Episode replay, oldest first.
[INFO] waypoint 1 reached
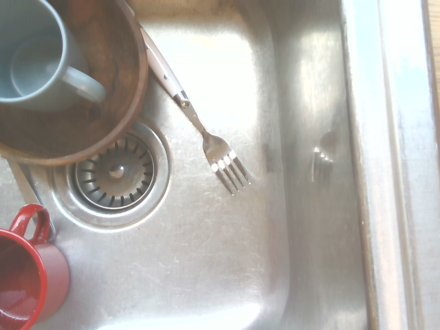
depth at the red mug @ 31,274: 40 cm
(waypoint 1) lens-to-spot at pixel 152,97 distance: 42 cm
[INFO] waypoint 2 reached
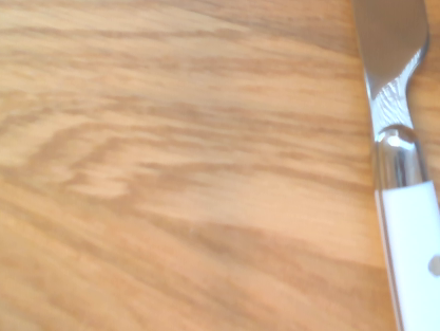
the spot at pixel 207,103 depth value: 17 cm
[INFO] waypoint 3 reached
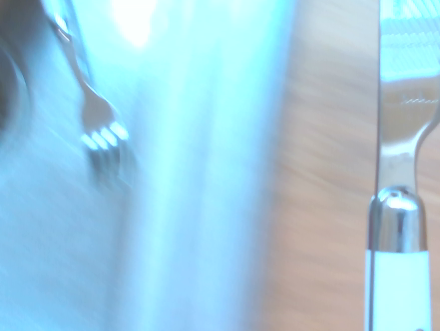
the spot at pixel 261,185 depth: 39 cm
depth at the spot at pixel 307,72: 39 cm
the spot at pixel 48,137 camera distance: 41 cm
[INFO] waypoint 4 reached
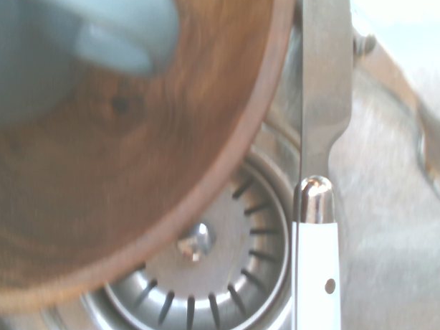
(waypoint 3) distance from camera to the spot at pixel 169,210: 40 cm
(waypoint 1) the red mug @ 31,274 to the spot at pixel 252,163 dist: 24 cm
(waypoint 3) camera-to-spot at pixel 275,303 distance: 39 cm
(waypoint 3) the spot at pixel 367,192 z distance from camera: 39 cm
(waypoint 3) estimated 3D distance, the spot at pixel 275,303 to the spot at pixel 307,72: 15 cm
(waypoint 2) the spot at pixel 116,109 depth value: 17 cm
